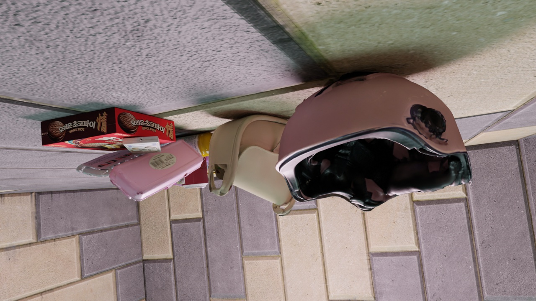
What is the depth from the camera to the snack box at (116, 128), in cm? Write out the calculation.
Edges: (41, 128), (174, 128)
True size across the line of sight ≈ 21.5 cm
Size in pixels = 174 − 41 = 133 px
Focal length ≈ 380 px
Distance = focal length × true size ÷ size in pixels = 380 × 21.5 ÷ 133 = 61.4 cm
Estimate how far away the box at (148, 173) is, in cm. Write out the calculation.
Edges: (81, 171), (197, 150)
True size across the line of sight ≈ 22.3 cm
Size in pixels = √((197 − 81)² + (171 − 150)²) = 118 px
Distance = focal length × true size ÷ size in pixels = 380 × 22.3 ÷ 118 = 71.8 cm
